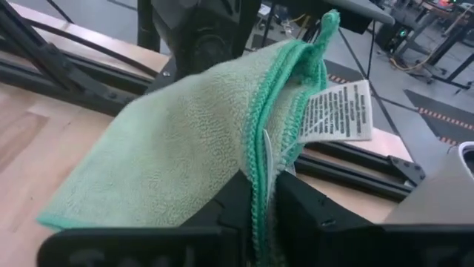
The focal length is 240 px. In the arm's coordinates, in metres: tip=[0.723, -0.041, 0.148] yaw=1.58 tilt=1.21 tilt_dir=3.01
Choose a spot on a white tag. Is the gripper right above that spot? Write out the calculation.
White tag: at (337, 110)
Going straight down, the gripper lands at: (262, 176)
Gap right in the picture ≈ 0.020 m
Gap up in the picture ≈ 0.013 m
Picture right, in the arm's axes = (cos(yaw), sin(yaw)) = (cos(1.58), sin(1.58)) = (-0.009, 1.000)
Picture up, in the arm's axes = (-sin(yaw), cos(yaw)) = (-1.000, -0.009)
Move = gap right × picture right + gap up × picture up = 0.020 × (-0.009, 1.000) + 0.013 × (-1.000, -0.009) = (-0.013, 0.020) m
Goal = tip + move = (0.723, -0.041) + (-0.013, 0.020) = (0.710, -0.021) m
Distance to move = √((-0.013)² + 0.020²) = 0.024 m
Lined up (within 0.02 m)? 0.024 ≥ 0.02, so no
